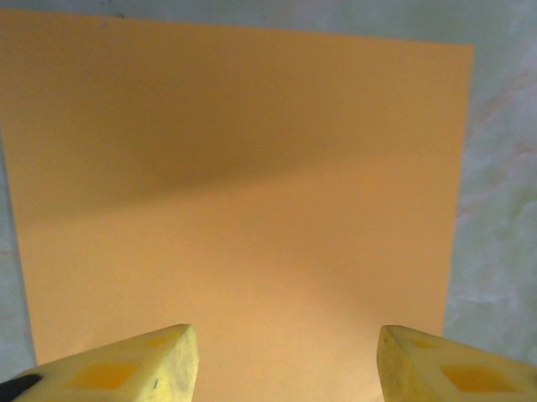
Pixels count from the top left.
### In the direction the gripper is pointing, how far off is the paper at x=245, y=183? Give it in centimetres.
6.8 cm

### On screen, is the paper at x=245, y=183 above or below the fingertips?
above

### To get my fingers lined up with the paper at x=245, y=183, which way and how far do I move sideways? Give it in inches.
left by 0.8 in

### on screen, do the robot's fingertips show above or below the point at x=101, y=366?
above

